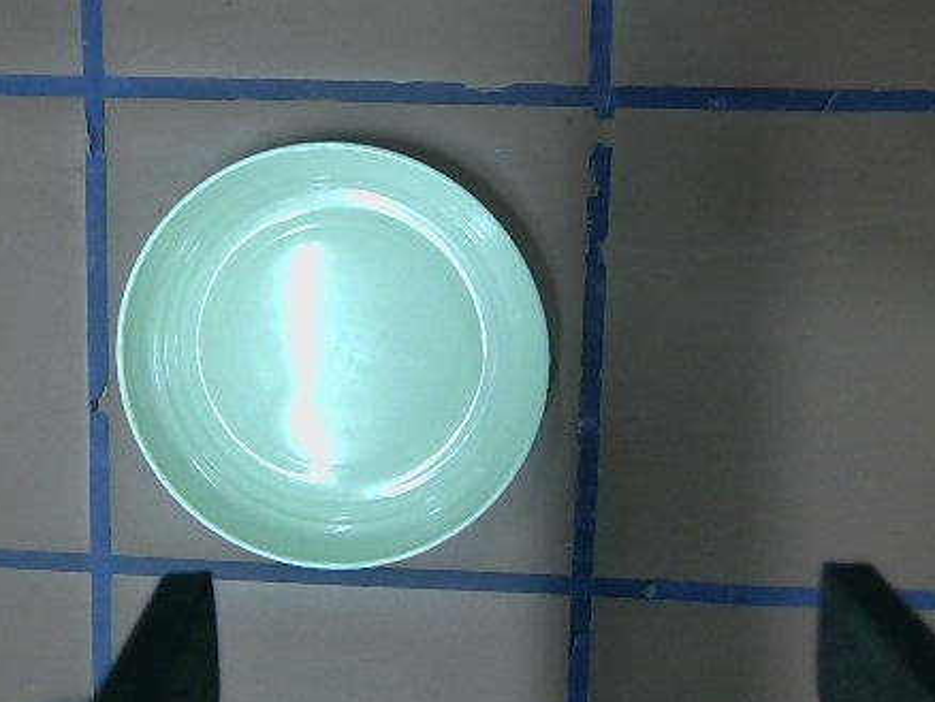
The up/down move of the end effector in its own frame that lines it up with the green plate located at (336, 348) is 3.1 cm down.
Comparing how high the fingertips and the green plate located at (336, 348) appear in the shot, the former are lower.
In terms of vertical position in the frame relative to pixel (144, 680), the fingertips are further up.
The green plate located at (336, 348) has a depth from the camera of 47.9 cm.
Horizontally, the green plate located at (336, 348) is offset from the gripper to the left.
